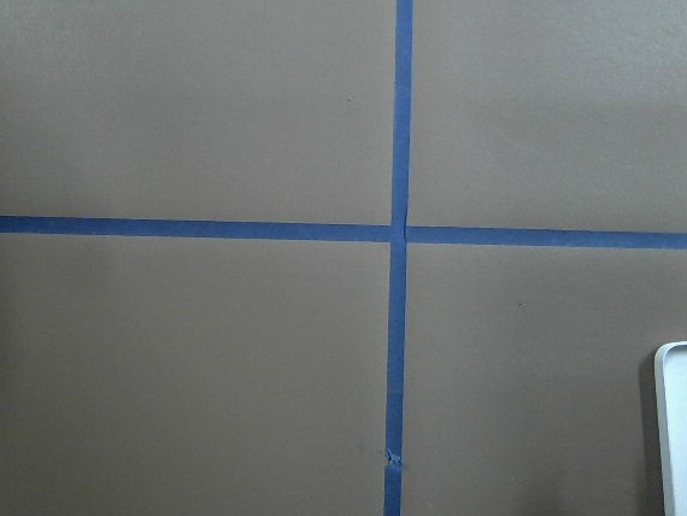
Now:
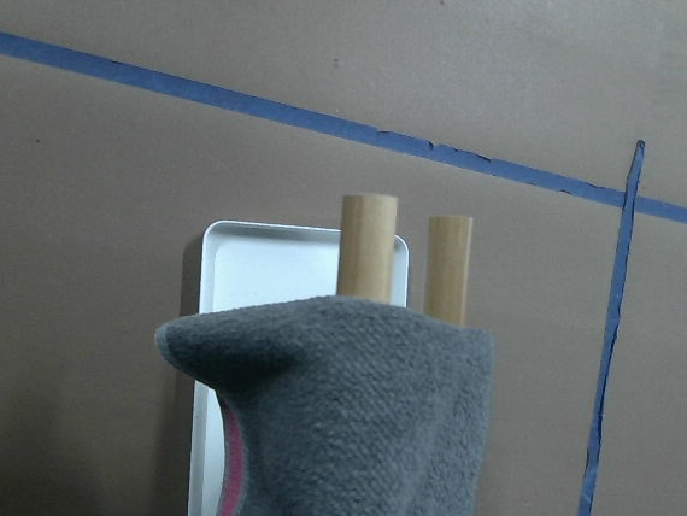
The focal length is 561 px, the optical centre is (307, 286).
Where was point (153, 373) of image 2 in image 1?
[628, 470]
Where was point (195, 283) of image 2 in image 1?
[651, 395]
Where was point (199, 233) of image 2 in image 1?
[648, 354]
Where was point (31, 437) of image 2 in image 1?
out of view
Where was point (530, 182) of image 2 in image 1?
out of view
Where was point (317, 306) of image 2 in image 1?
out of view
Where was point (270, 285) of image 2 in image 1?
out of view
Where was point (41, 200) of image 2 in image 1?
[529, 349]
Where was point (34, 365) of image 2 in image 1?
[541, 474]
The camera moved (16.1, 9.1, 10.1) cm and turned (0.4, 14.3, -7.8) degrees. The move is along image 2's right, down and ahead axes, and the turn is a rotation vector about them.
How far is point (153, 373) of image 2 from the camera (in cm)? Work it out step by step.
Same point in image 1: (628, 470)
Lens distortion: small
With the camera's turn undone = (628, 470) rotated by (-0.4, -14.3, 7.8) degrees = (439, 486)
Shift in x = 439 - 153 = 286 px
Pixels from centre = 439 - 307 = 132 px
Depth = (focal length · move right - pixels from centre · move ahead) / shift = (561 · 16.1 - 132 · 10.1) / 286 = (9032.1 - 1333.2) / 286 = 7698.9 / 286 = 26.9 cm
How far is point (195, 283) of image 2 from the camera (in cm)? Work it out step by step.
Same point in image 1: (651, 395)
Lens distortion: small
With the camera's turn undone = (651, 395) rotated by (-0.4, -14.3, 7.8) degrees = (466, 420)
Shift in x = 466 - 195 = 271 px
Pixels from centre = 466 - 307 = 159 px
Depth = (focal length · move right - pixels from centre · move ahead) / shift = (561 · 16.1 - 159 · 10.1) / 271 = (9032.1 - 1605.9) / 271 = 7426.2 / 271 = 27.4 cm
